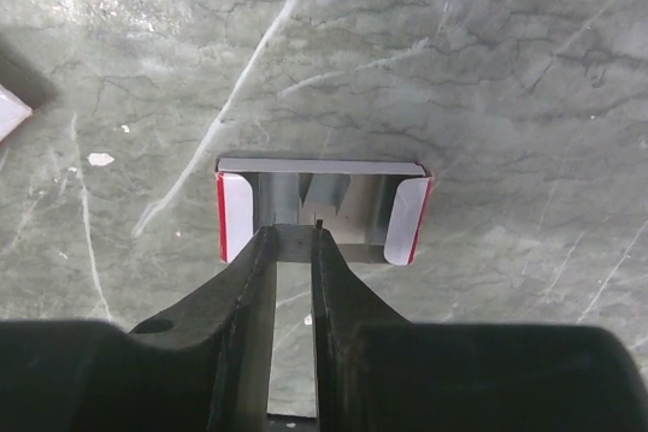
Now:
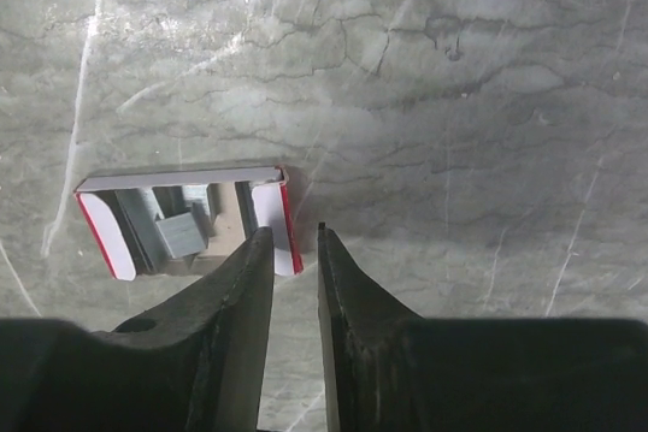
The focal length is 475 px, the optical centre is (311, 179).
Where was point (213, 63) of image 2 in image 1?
[393, 61]
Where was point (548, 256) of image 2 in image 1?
[608, 258]
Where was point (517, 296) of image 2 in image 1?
[572, 291]
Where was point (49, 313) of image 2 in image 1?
[115, 296]
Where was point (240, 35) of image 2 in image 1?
[426, 39]
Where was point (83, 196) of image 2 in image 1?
[226, 176]
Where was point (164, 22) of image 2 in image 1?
[360, 16]
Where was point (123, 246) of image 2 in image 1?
[249, 229]
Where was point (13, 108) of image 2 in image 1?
[164, 79]
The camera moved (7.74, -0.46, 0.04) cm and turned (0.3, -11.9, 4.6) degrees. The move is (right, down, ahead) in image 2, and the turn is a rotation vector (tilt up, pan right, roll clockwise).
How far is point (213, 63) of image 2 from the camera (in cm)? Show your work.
Match in image 1: (393, 61)
Lens distortion: small
With the camera's turn undone = (393, 61) rotated by (-0.3, 11.9, -4.6) degrees = (489, 46)
Disparity in x = 489 − 213 = 276 px
Pixels from centre = 489 − 311 = 178 px
Depth = (focal length × move right − pixels from centre × move ahead) / disparity = (475 × 7.74 − 178 × 0.04) / 276 = (3676.5 − 7.12) / 276 = 3669.38 / 276 = 13.3 cm
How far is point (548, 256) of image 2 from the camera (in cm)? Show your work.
Match in image 1: (608, 258)
Lens distortion: small
With the camera's turn undone = (608, 258) rotated by (-0.3, 11.9, -4.6) degrees = (776, 242)
Disparity in x = 776 − 548 = 228 px
Pixels from centre = 776 − 311 = 465 px
Depth = (focal length × move right − pixels from centre × move ahead) / disparity = (475 × 7.74 − 465 × 0.04) / 228 = (3676.5 − 18.6) / 228 = 3657.9 / 228 = 16.0 cm
